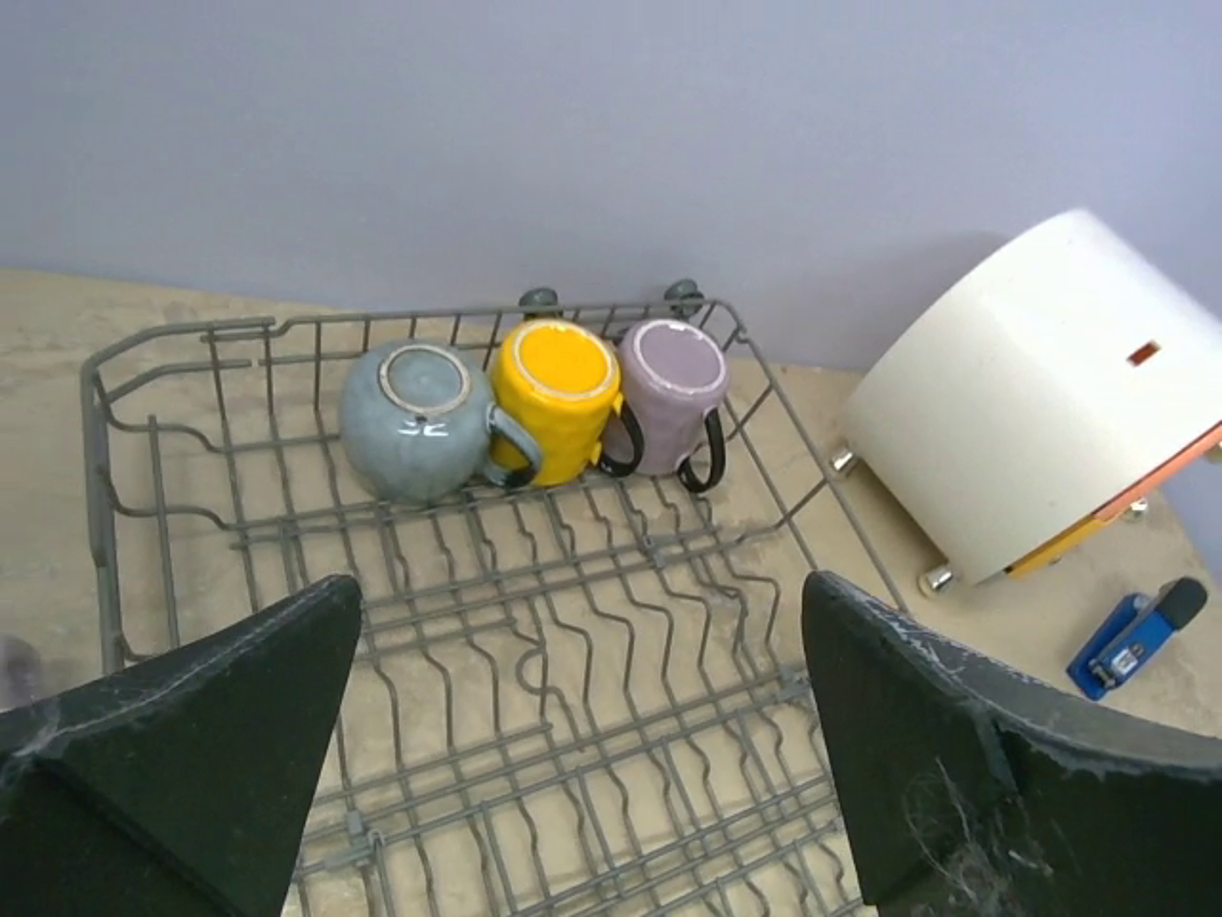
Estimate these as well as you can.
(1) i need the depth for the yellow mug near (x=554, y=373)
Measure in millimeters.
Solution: Estimated at 481 mm.
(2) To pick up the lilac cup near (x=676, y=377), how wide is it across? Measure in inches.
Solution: About 2.4 in, judging by the image.
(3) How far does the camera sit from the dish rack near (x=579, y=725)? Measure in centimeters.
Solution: 45.8 cm.
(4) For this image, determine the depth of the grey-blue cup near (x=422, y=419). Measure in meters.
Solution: About 0.430 m.
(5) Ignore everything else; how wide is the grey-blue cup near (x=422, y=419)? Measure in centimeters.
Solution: About 9.2 cm across.
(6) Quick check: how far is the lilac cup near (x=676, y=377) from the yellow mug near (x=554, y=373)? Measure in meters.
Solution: My estimate is 0.089 m.
